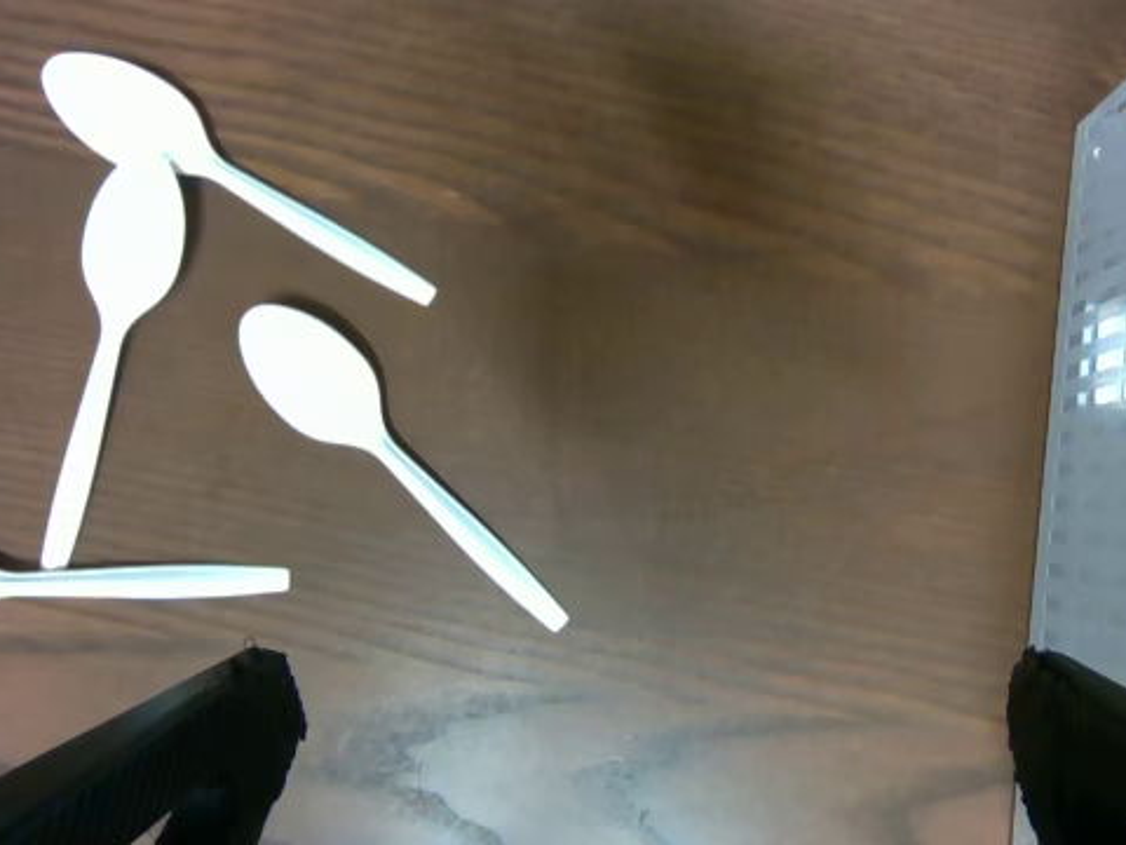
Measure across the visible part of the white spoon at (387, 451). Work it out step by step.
Real span ≈ 17.4 cm
Edge pixels: (248, 312), (562, 625)
Apparent span = sqrt((562 - 248)^2 + (625 - 312)^2) = 443 px
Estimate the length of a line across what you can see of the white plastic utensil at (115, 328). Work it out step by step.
Real span ≈ 15.7 cm
Edge pixels: (69, 562), (149, 163)
Apparent span = sqrt((149 - 69)^2 + (562 - 163)^2) = 407 px
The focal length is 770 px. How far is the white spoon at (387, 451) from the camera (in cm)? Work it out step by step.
Depth = focal length * real span / apparent span = 770 * 17.4 / 443 = 30.2 cm
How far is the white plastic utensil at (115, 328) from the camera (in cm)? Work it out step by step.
Depth = focal length * real span / apparent span = 770 * 15.7 / 407 = 29.7 cm
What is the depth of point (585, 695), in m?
0.30
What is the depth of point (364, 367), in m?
0.30
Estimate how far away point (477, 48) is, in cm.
32.1
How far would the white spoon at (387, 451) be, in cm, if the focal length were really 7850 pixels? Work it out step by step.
Depth = focal length * real span / apparent span = 7850 * 17.4 / 443 = 308.3 cm
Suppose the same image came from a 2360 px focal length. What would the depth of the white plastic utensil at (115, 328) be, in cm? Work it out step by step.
Depth = focal length * real span / apparent span = 2360 * 15.7 / 407 = 91.0 cm
